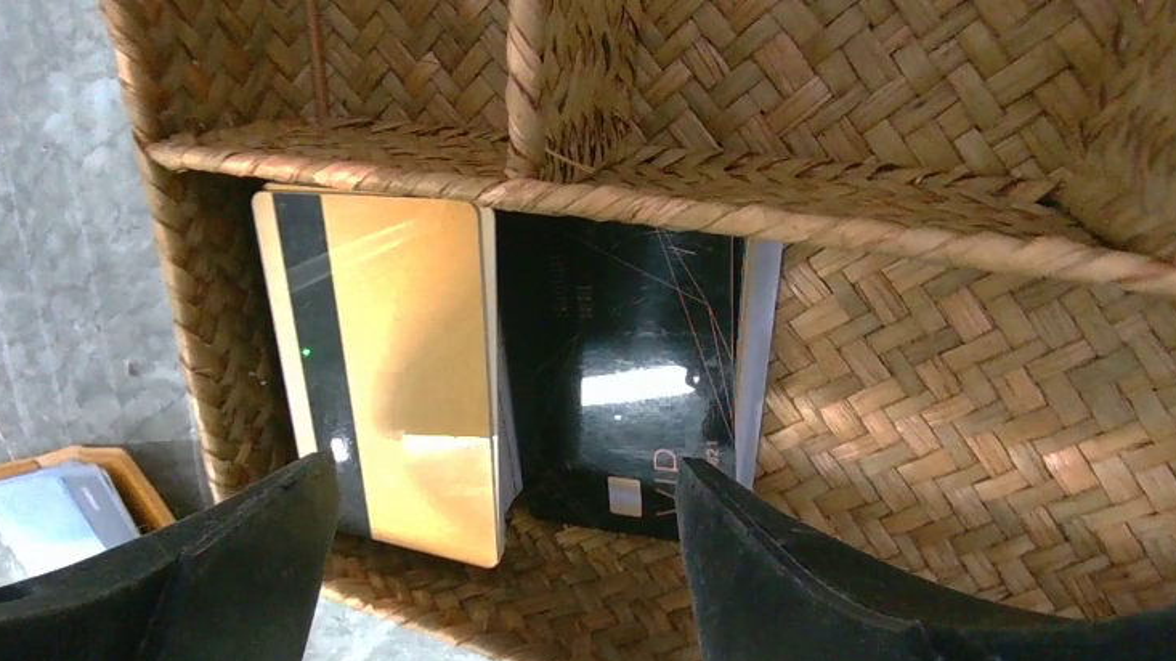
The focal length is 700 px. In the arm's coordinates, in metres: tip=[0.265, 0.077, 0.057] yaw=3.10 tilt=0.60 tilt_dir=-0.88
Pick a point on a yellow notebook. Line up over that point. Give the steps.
Yellow notebook: at (379, 263)
Going straight down, the gripper lands at: (556, 413)
Offset right in the picture ≈ -0.030 m
Offset up in the picture ≈ 0.040 m
Picture right, in the arm's axes = (cos(yaw), sin(yaw)) = (cos(3.10), sin(3.10)) = (-0.999, 0.042)
Picture up, in the arm's axes = (-sin(yaw), cos(yaw)) = (-0.042, -0.999)
Move = offset right * picture right + offset up * picture up = -0.030 * (-0.999, 0.042) + 0.040 * (-0.042, -0.999) = (0.028, -0.041) m
Goal = tip + move = (0.265, 0.077) + (0.028, -0.041) = (0.293, 0.036) m
Length of the move = sqrt(0.028^2 + (-0.041)^2) = 0.050 m
Lined up already (within 0.02 m)? 0.050 >= 0.02, so no
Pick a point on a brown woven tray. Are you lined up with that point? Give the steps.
Brown woven tray: at (894, 135)
Going straight down, the gripper lands at: (556, 413)
Offset right in the picture ≈ 0.064 m
Offset up in the picture ≈ 0.066 m
Picture right, in the arm's axes = (cos(yaw), sin(yaw)) = (cos(3.10), sin(3.10)) = (-0.999, 0.042)
Picture up, in the arm's axes = (-sin(yaw), cos(yaw)) = (-0.042, -0.999)
Move = offset right * picture right + offset up * picture up = 0.064 * (-0.999, 0.042) + 0.066 * (-0.042, -0.999) = (-0.067, -0.063) m
Goal = tip + move = (0.265, 0.077) + (-0.067, -0.063) = (0.198, 0.014) m
Length of the move = sqrt((-0.067)^2 + (-0.063)^2) = 0.092 m
Lined up (within 0.02 m)? 0.092 >= 0.02, so no
